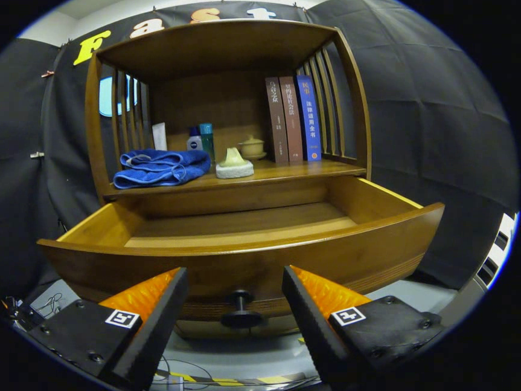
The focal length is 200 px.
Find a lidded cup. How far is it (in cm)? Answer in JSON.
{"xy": [252, 146], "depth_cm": 56.1}
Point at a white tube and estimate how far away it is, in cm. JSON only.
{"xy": [159, 136], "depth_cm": 56.8}
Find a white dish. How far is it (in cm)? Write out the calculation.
Pixel: (234, 164)
Edges: (216, 164), (249, 161)
Span in the image = sqrt((249 - 216)**2 + (164 - 161)**2) = 33 px
Real span ~ 6.4 cm
Depth = focal length * real span / span in the image = 200 * 6.4 / 33 = 38.8 cm
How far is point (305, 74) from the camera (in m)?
0.480
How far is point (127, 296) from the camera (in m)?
0.086
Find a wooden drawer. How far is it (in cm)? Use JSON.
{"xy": [243, 250], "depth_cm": 13.6}
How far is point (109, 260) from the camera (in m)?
0.136
